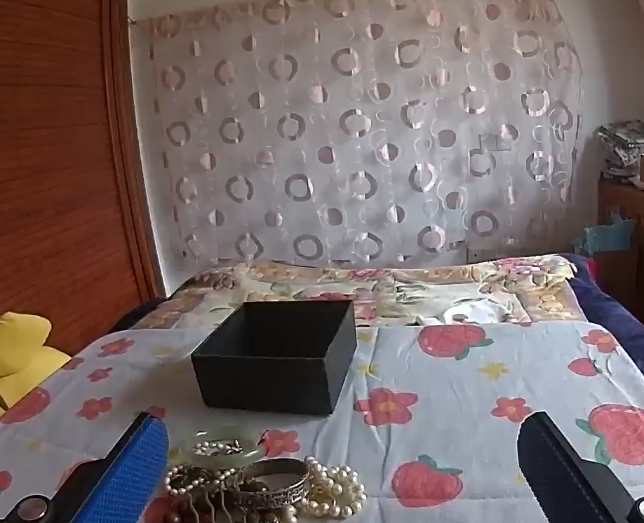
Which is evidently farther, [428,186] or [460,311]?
[428,186]

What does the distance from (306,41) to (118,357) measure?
77.99 inches

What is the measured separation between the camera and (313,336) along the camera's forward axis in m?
0.461

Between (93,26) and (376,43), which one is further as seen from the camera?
(376,43)

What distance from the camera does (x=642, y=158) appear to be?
1496mm

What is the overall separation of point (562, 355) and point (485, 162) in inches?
73.12

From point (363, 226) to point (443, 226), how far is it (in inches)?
16.48

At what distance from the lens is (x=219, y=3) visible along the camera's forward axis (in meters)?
2.047

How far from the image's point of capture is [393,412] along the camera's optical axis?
34.7 cm

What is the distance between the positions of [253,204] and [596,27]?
2139 millimetres

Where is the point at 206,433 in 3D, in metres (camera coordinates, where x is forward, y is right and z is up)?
(0.343, -0.101, -0.146)

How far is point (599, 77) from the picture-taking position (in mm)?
1794

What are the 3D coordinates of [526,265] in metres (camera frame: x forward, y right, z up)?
(1.353, 0.691, -0.004)

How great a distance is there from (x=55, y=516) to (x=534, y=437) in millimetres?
106

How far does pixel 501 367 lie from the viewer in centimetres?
38.9

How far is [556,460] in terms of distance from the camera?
7.6cm

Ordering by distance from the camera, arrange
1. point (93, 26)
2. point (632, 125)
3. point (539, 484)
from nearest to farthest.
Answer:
point (539, 484), point (93, 26), point (632, 125)

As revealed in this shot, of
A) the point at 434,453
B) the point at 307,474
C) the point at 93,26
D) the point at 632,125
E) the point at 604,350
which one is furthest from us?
the point at 632,125

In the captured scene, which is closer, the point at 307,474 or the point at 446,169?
the point at 307,474

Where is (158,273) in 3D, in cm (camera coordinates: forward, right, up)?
(250.7, -99.9, -5.8)

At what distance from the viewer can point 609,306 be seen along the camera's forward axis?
1025mm

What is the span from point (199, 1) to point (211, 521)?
8.319ft

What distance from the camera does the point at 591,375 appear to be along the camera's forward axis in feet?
1.126
